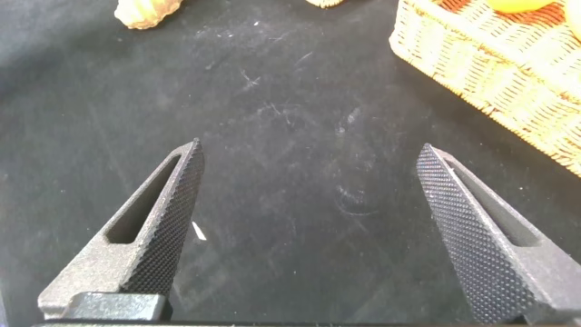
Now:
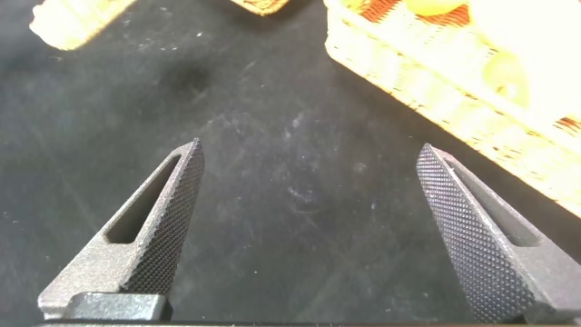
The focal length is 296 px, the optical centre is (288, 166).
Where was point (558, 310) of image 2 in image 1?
on the gripper
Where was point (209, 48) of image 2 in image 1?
[265, 37]
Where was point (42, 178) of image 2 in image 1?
[91, 152]
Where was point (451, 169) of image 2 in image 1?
on the gripper
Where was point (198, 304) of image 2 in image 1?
[231, 298]
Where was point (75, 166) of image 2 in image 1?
[123, 143]
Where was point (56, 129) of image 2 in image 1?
[109, 106]
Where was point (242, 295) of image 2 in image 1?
[279, 295]
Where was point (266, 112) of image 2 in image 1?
[319, 105]
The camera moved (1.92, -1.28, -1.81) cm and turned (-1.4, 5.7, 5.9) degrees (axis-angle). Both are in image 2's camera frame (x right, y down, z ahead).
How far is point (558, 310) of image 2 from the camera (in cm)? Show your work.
Same point in image 1: it moves with the camera, so can't triangulate
Depth ≈ 6.6 cm
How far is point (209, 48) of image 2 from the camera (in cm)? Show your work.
Same point in image 1: (265, 37)
Lens distortion: small
Corrected for the turn = (265, 37) rotated by (1.4, -5.7, -5.9) degrees = (221, 31)
Disparity in y = 31 - 48 = -17 px
Pixels from centre = 31 - 166 = -135 px
Depth = (focal length * move down - pixels from centre * move ahead) / disparity = (296 * (-1.28) - (-135) * (-1.81)) / (-17) = (-378.88 - 244.35) / (-17) = -623.23 / (-17) = 36.7 cm
